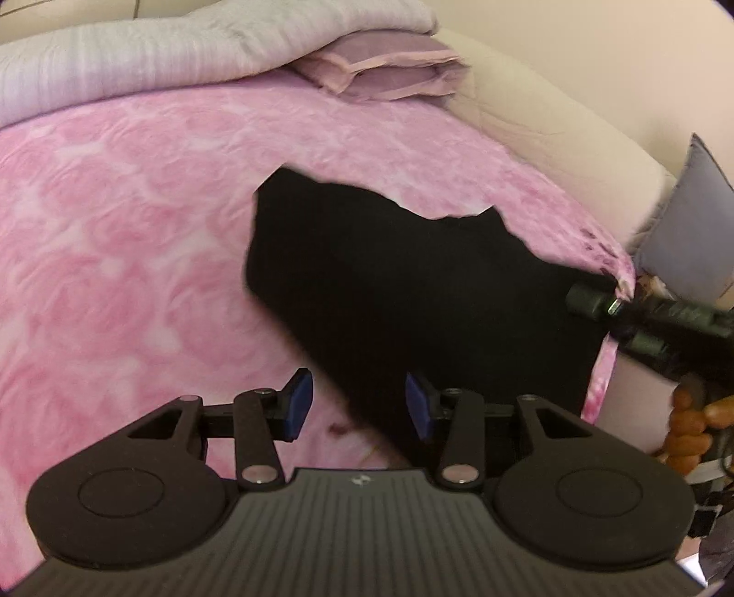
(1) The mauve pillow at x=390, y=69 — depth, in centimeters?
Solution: approx. 73.8 centimeters
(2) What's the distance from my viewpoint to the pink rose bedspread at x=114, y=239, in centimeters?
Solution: approx. 25.0 centimeters
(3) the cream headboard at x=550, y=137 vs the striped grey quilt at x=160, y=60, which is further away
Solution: the cream headboard
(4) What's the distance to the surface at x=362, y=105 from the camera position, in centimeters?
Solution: approx. 71.8 centimeters
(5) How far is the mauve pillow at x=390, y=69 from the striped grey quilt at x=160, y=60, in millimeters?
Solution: approx. 555 millimeters
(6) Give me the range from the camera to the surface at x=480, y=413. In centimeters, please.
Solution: approx. 8.6 centimeters
